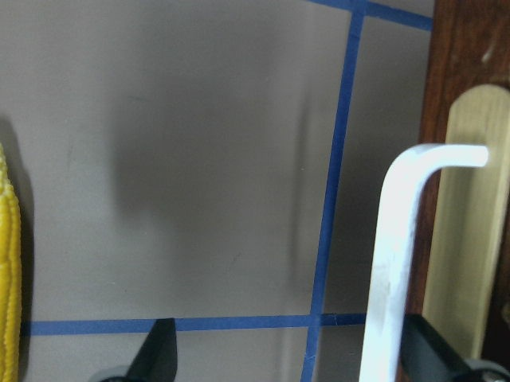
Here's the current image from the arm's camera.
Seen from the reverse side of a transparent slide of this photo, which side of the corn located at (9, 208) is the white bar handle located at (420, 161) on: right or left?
left
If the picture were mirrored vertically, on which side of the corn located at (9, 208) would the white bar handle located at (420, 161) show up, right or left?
right
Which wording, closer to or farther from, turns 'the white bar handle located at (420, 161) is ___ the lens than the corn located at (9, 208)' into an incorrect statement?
farther from
